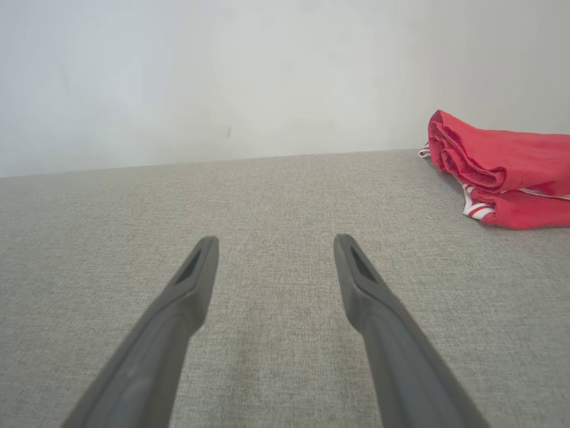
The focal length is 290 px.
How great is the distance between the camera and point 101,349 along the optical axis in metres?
0.15

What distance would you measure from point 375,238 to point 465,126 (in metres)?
0.20

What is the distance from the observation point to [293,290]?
0.581 ft

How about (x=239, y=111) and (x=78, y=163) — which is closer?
(x=239, y=111)

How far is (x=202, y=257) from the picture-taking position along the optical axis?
0.314 feet

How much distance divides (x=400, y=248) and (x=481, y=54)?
1.406 feet

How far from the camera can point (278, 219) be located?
0.798ft

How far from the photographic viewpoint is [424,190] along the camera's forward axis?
26.8 centimetres

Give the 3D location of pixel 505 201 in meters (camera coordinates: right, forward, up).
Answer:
(0.167, 0.212, 0.010)

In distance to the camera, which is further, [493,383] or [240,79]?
[240,79]

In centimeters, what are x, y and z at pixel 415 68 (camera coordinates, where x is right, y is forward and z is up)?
(20.8, 46.6, 23.0)

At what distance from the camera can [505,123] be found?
493mm

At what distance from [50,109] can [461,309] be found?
0.69 meters

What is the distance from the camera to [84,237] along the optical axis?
0.24 meters

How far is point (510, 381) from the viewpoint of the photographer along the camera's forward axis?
0.406 feet

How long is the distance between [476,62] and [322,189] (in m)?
0.38

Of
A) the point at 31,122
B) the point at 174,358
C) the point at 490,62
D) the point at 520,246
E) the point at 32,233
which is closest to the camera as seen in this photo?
the point at 174,358

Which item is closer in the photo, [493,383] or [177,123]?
[493,383]

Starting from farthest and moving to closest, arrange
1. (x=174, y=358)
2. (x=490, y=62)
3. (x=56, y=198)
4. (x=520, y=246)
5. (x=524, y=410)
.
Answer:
1. (x=490, y=62)
2. (x=56, y=198)
3. (x=520, y=246)
4. (x=524, y=410)
5. (x=174, y=358)

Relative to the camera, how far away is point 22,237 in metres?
0.25

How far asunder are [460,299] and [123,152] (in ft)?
1.98

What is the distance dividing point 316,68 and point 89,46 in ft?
1.23

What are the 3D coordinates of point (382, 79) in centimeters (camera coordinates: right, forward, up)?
(15.9, 47.8, 21.7)
